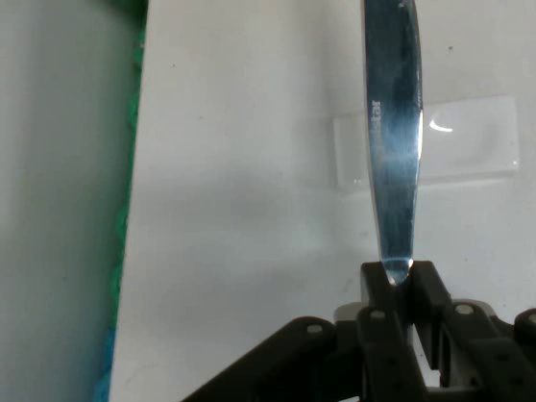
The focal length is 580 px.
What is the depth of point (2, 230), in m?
0.393
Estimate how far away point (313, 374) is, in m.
0.139
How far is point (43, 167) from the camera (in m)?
0.427
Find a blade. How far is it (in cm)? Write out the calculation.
Pixel: (394, 91)
Edges: (369, 142), (421, 140)
Size in the image = √((421 - 369)² + (142 - 140)²) = 52 px
Actual size ≈ 1.6 cm
Distance = focal length · actual size / size in the image = 580 · 1.6 / 52 = 17.8 cm
